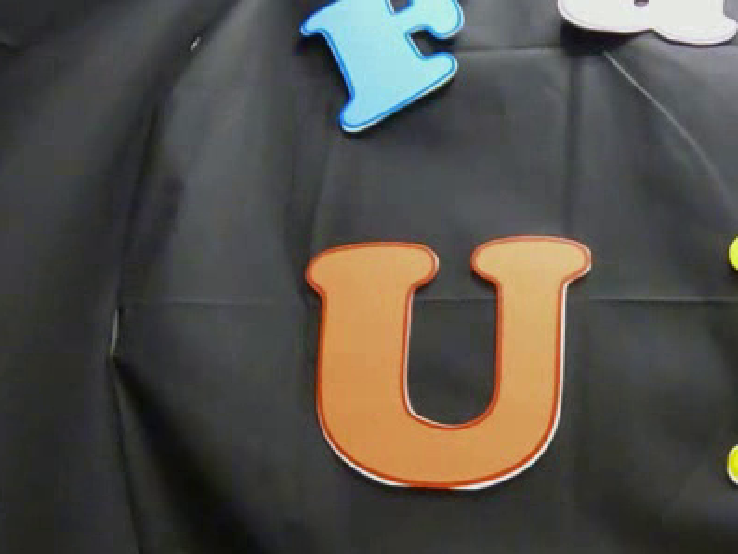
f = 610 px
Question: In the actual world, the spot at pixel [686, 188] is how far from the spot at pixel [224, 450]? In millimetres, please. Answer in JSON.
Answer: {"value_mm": 630}

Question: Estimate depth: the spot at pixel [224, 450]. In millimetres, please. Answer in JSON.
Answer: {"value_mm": 689}

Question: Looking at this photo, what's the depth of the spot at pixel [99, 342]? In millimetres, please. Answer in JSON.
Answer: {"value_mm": 746}

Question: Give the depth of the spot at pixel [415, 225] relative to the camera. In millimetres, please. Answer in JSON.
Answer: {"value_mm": 708}

